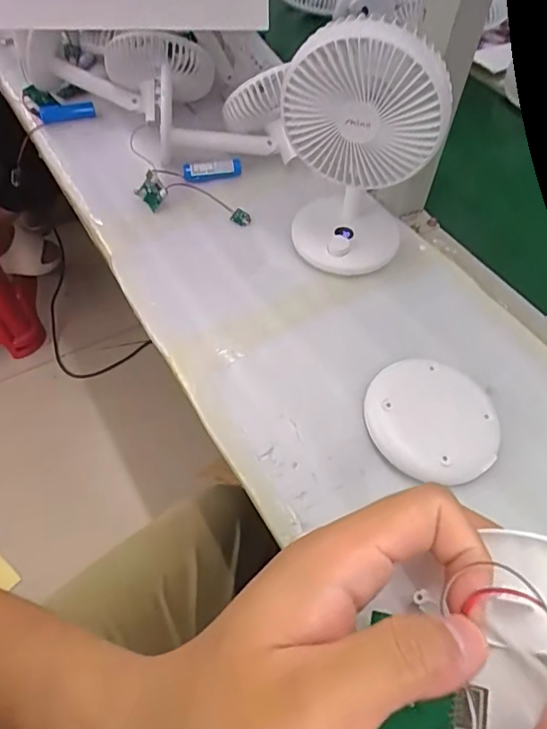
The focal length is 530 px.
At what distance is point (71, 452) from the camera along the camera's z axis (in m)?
1.425

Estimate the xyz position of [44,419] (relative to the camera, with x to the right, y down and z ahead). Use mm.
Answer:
(-620, 149, 1433)

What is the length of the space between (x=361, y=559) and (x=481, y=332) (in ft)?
1.113

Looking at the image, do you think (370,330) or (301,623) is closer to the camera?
(301,623)

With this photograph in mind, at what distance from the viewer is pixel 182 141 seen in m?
0.596

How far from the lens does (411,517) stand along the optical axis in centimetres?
16.9

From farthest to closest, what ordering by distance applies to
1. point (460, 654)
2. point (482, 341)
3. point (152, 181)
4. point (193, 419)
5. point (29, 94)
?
point (193, 419) → point (29, 94) → point (152, 181) → point (482, 341) → point (460, 654)

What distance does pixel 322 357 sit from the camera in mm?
463

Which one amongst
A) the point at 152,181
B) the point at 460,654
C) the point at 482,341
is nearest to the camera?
the point at 460,654

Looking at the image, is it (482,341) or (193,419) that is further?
(193,419)

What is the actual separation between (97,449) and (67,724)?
52.08 inches

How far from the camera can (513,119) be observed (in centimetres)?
75.6

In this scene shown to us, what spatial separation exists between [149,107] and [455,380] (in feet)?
1.556

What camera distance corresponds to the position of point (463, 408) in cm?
42.7

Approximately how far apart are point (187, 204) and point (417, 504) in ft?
1.629

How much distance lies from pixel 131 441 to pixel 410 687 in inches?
52.76

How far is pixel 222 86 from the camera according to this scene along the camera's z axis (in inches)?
26.27

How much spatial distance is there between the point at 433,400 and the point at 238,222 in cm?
29.3

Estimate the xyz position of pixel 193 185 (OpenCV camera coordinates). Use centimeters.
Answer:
(-9.1, -20.3, 59.9)

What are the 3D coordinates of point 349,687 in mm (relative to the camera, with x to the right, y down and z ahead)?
(19, 83, 136)

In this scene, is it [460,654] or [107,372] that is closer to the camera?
[460,654]

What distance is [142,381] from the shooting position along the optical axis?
141.5 centimetres

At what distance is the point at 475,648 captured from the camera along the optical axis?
0.153 m
